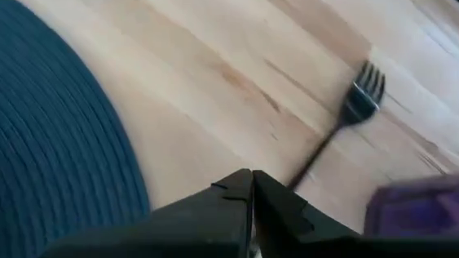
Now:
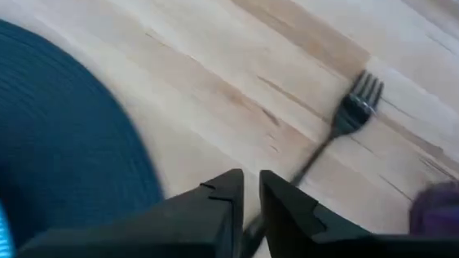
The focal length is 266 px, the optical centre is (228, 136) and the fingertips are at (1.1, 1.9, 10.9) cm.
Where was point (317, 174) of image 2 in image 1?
[321, 168]
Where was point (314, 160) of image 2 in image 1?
[319, 153]
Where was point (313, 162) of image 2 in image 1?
[318, 154]
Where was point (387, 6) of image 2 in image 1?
out of view
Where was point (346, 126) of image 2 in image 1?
[351, 119]
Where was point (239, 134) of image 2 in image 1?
[236, 118]
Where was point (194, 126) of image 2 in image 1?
[184, 106]
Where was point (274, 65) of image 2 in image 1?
[275, 45]
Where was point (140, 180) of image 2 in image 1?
[117, 170]
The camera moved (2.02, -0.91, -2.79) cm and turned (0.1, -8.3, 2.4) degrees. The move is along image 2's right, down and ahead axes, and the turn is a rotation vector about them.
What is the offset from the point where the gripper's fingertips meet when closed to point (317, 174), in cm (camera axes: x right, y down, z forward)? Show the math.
Match in image 1: (321, 168)
Lens distortion: small
Without the rotation = (321, 168) rotated by (-0.1, 8.3, -2.4) degrees = (368, 166)
Shift in x = 368 - 317 = 51 px
Pixels from centre = 368 - 228 = 140 px
Depth = (focal length * move right - pixels from centre * move ahead) / shift = (266 * 2.02 - 140 * (-2.79)) / 51 = (537.32 - (-390.6)) / 51 = 927.92 / 51 = 18.2 cm
Right of the camera = (x - centre x) * depth / focal length = (317 - 228) * 18.2 / 266 = 6.1 cm
Down from the camera = (y - centre y) * depth / focal length = (174 - 136) * 18.2 / 266 = 2.6 cm
Offset = (right, down, depth) - fingertips = (6.1, 2.6, 18.2) - (1.1, 1.9, 10.9) = (5.0, 0.7, 7.3) cm
Would the fingertips close on that exact spot? no
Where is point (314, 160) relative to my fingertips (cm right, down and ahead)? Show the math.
Match in image 1: (319, 153)
Lens distortion: small
Without the rotation = (319, 153) rotated by (-0.1, 8.3, -2.4) degrees = (365, 150)
Shift in x = 365 - 314 = 51 px
Pixels from centre = 365 - 228 = 137 px
Depth = (focal length * move right - pixels from centre * move ahead) / shift = (266 * 2.02 - 137 * (-2.79)) / 51 = (537.32 - (-382.23)) / 51 = 919.55 / 51 = 18.0 cm
Right of the camera = (x - centre x) * depth / focal length = (314 - 228) * 18.0 / 266 = 5.8 cm
Down from the camera = (y - centre y) * depth / focal length = (160 - 136) * 18.0 / 266 = 1.6 cm
Offset = (right, down, depth) - fingertips = (5.8, 1.6, 18.0) - (1.1, 1.9, 10.9) = (4.7, -0.3, 7.1) cm
Would the fingertips close on that exact spot? no
